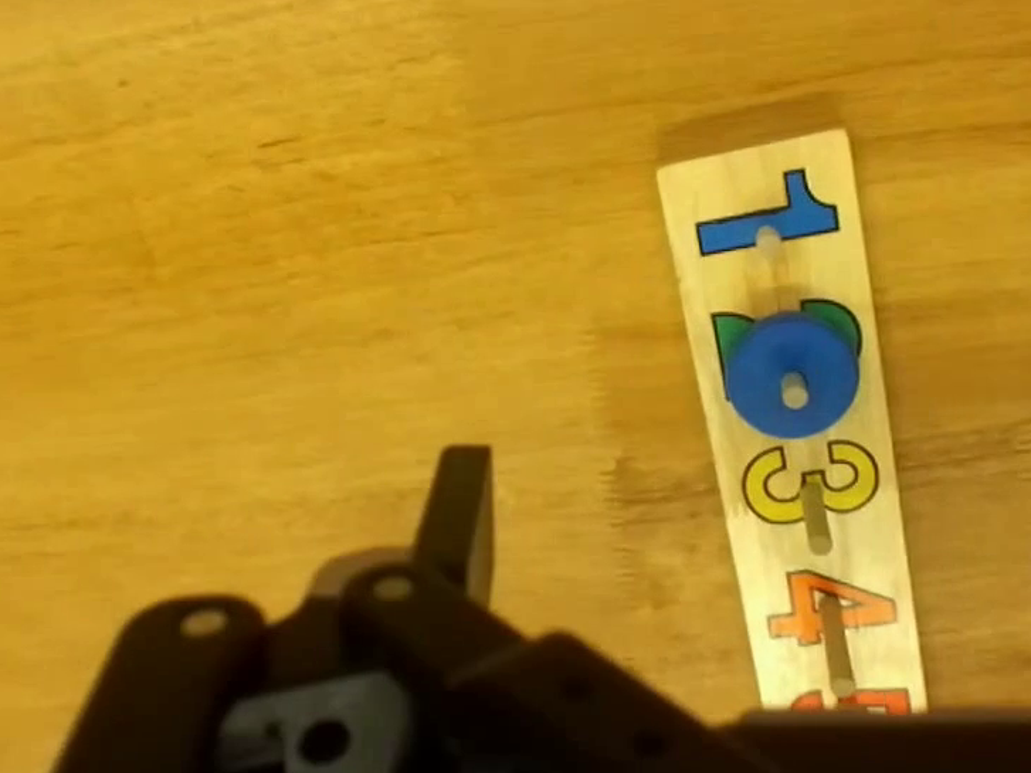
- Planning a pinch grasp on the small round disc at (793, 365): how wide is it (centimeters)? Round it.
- 4 cm
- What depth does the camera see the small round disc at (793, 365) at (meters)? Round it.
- 0.30 m
